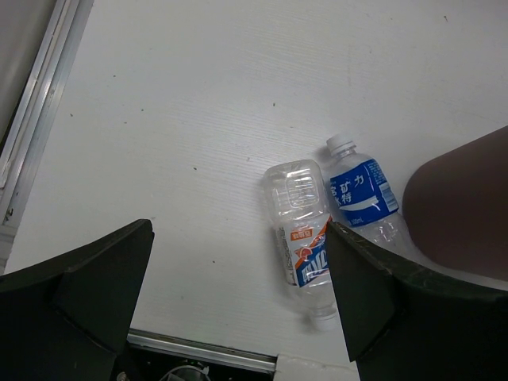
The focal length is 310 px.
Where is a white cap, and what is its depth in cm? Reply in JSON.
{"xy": [339, 142], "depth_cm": 38.3}
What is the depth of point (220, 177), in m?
0.41
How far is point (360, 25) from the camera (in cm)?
45.6
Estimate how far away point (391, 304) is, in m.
0.08
